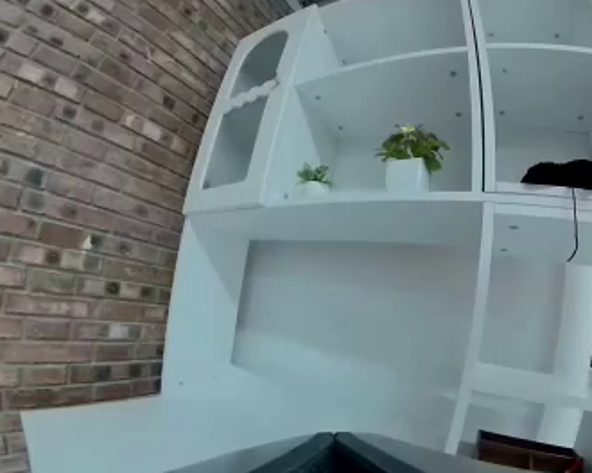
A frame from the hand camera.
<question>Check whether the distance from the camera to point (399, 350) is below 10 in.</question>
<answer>no</answer>
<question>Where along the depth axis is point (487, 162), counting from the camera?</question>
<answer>around 13.6 in</answer>
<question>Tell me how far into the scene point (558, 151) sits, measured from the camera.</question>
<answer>around 18.6 in</answer>
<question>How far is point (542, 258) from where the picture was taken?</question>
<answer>around 16.2 in</answer>
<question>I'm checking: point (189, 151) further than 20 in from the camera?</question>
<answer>yes</answer>
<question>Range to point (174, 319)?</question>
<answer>around 26.6 in</answer>
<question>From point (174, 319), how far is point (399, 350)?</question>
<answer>around 23.7 in</answer>
